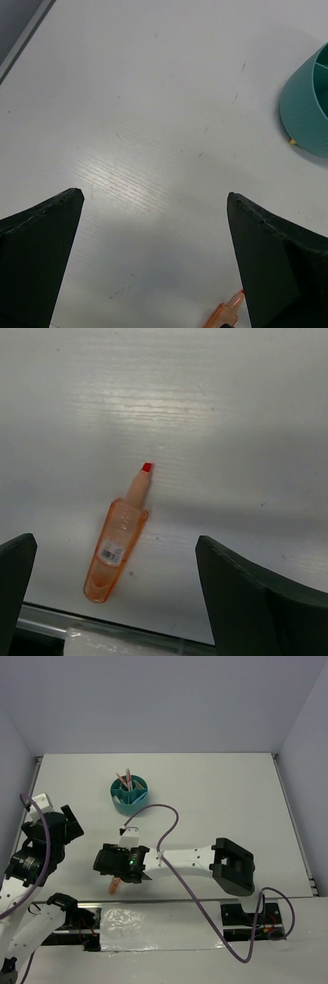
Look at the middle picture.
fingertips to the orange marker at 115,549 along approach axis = 2.9 cm
